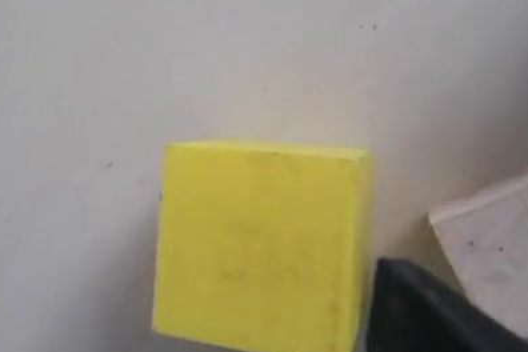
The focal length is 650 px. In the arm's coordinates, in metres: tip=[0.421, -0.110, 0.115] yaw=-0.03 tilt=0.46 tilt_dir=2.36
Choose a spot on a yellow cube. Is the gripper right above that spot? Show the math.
Yellow cube: at (264, 222)
Spot straight below the gripper: (265, 228)
Offset right in the image: about 0.000 m
Offset up in the image: about 0.001 m
Image right, in the arm's axes = (cos(yaw), sin(yaw)) = (cos(-0.03), sin(-0.03)) = (1.000, -0.030)
Image up, in the arm's axes = (-sin(yaw), cos(yaw)) = (0.030, 1.000)
Move = offset right * image right + offset up * image up = 0.000 * (1.000, -0.030) + 0.001 * (0.030, 1.000) = (0.000, 0.001) m
Target = tip + move = (0.421, -0.110) + (0.000, 0.001) = (0.421, -0.109) m
Length of the move = sqrt(0.000^2 + 0.001^2) = 0.001 m
Lined up (within 0.02 m)? 0.001 < 0.02, so yes
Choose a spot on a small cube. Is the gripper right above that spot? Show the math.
Small cube: at (519, 242)
Spot straight below the gripper: (265, 228)
Offset right in the image: about 0.067 m
Offset up in the image: about -0.004 m
Image right, in the arm's axes = (cos(yaw), sin(yaw)) = (cos(-0.03), sin(-0.03)) = (1.000, -0.030)
Image up, in the arm's axes = (-sin(yaw), cos(yaw)) = (0.030, 1.000)
Move = offset right * image right + offset up * image up = 0.067 * (1.000, -0.030) + (-0.004) * (0.030, 1.000) = (0.067, -0.006) m
Target = tip + move = (0.421, -0.110) + (0.067, -0.006) = (0.488, -0.116) m
Length of the move = sqrt(0.067^2 + (-0.006)^2) = 0.067 m
Lined up (within 0.02 m)? 0.067 >= 0.02, so no
